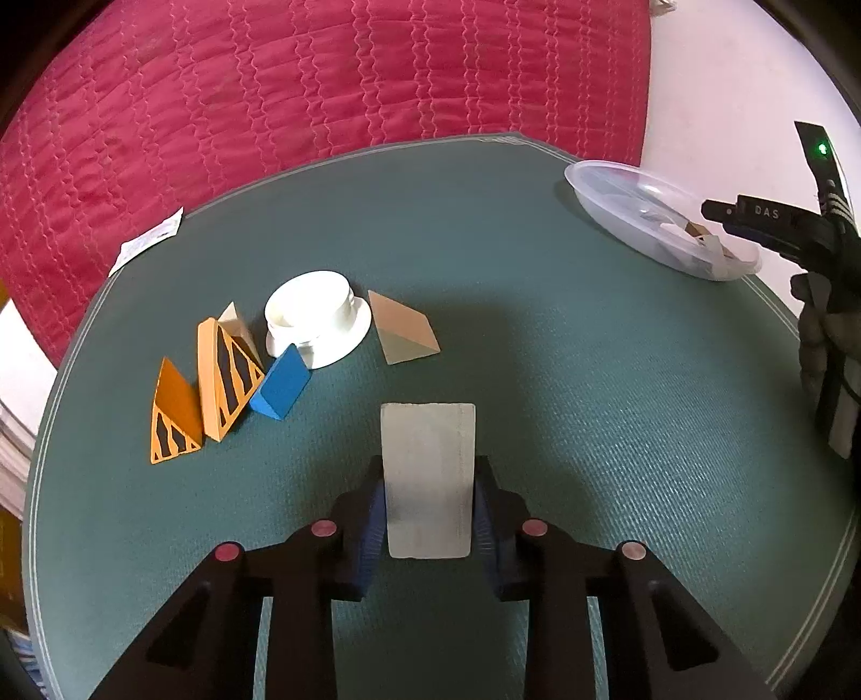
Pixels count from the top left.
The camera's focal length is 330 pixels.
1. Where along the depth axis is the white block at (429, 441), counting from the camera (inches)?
That's 4 inches.
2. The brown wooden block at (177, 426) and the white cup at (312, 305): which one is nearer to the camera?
Should be the brown wooden block.
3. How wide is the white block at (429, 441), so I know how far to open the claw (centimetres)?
About 3 centimetres, judging by the image.
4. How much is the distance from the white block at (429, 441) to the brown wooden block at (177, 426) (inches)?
approx 5 inches
